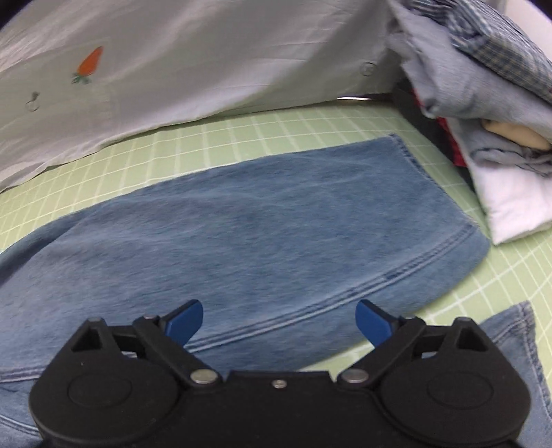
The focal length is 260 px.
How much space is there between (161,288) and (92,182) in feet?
0.729

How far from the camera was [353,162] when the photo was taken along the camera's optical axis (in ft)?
0.936

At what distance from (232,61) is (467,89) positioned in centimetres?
30.9

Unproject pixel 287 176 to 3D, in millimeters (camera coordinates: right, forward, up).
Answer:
(7, 263, 62)

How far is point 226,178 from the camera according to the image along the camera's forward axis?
0.262 meters

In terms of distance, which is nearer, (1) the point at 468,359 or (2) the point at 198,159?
(1) the point at 468,359

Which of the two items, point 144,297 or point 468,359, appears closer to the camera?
point 468,359

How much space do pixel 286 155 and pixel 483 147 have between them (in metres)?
0.237

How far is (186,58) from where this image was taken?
28.2cm

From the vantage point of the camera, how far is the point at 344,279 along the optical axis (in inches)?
7.47

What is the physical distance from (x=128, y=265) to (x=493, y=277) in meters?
0.355

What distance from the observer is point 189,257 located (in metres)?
0.197

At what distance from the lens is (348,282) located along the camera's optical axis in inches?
7.37

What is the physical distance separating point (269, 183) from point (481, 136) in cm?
25.4

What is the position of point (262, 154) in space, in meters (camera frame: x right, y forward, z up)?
(-0.023, 0.307, 0.102)

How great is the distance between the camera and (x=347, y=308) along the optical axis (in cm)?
17.3

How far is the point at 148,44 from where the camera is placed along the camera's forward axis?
0.245 m

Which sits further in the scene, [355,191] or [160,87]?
[160,87]

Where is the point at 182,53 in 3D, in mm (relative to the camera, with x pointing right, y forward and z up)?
(-139, 275, 257)

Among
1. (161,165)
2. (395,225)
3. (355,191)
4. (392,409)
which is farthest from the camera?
(161,165)

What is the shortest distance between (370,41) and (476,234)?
0.329 meters

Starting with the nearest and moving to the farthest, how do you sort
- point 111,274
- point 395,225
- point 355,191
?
point 111,274, point 395,225, point 355,191

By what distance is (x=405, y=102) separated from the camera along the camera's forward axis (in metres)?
0.376
